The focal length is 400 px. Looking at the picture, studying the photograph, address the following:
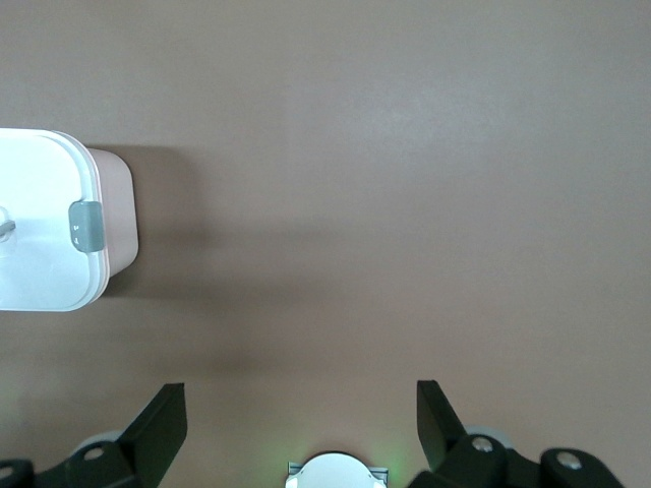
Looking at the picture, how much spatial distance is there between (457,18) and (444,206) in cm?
27.6

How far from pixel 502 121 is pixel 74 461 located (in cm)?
64.3

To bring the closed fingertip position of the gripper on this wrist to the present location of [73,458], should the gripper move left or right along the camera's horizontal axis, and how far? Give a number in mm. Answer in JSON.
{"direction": "left", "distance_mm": 56}

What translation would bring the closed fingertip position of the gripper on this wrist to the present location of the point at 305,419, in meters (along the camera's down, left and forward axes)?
(0.258, 0.030, 0.552)

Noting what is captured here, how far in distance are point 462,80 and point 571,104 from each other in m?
0.166

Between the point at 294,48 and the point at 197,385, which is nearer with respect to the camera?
the point at 294,48

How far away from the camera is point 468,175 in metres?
0.614

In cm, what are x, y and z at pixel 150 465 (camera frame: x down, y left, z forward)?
(6.8, 5.5, 12.0)

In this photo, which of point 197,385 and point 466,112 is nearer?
point 466,112

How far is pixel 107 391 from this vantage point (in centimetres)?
73.0

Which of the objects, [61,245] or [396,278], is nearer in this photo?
[61,245]

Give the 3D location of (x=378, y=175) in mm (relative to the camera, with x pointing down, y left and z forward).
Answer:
(-111, -80, 622)

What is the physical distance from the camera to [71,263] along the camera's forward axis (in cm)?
51.0

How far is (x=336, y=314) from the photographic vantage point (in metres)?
0.672

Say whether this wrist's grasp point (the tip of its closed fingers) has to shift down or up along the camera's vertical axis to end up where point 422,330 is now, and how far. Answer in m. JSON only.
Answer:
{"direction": "down", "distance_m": 0.085}

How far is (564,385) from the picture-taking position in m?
0.672

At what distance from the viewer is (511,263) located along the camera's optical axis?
637mm

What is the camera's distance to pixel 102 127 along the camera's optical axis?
2.071 feet

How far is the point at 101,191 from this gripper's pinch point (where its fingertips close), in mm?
470

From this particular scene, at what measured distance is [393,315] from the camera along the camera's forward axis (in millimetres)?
667

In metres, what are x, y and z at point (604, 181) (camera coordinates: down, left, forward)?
(-0.099, -0.428, 0.603)

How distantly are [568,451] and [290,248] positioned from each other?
57.3cm

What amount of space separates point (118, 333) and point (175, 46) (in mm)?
498

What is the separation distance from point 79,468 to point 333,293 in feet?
1.876

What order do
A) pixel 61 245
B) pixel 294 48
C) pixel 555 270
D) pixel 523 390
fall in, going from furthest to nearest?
1. pixel 523 390
2. pixel 555 270
3. pixel 294 48
4. pixel 61 245

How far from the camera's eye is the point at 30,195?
494 mm

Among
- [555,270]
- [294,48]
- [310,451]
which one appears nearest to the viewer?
[294,48]
